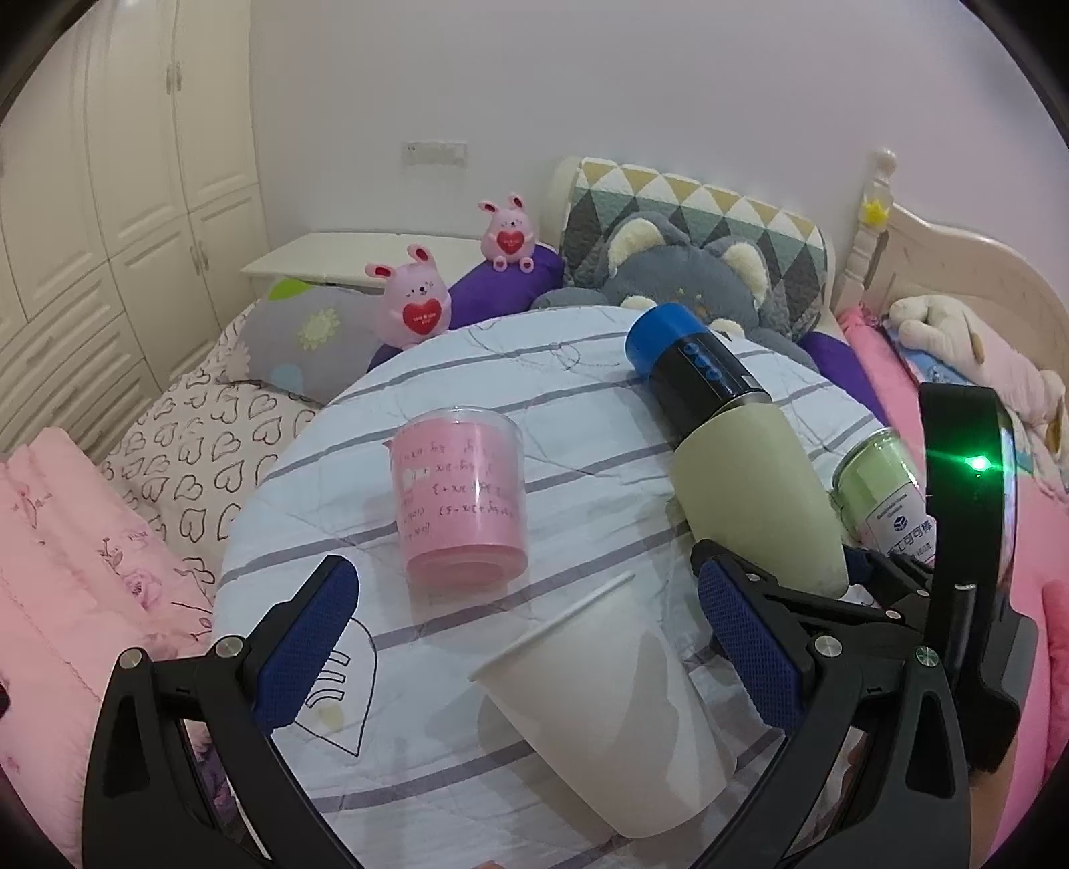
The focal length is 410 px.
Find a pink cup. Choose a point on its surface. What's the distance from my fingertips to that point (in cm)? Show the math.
Where the fingertips would meet: pixel (524, 547), depth ≈ 13.1 cm
Pink cup: pixel (454, 462), depth ≈ 17.5 cm
Forward = object depth − fingertip depth = 17.5 − 13.1 = 4.4 cm
Right of the fingertips ≈ -3.0 cm
Down from the fingertips ≈ -2.5 cm
Distance = √(forward² + right² + down²) = √(4.4² + (-3.0)² + (-2.5)²) = 5.9 cm
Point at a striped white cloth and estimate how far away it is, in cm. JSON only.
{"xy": [413, 767], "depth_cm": 12.4}
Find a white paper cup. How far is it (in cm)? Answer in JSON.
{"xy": [599, 692], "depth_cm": 10.4}
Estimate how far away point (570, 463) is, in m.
0.251
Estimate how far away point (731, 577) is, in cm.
9.5
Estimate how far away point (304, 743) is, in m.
0.122
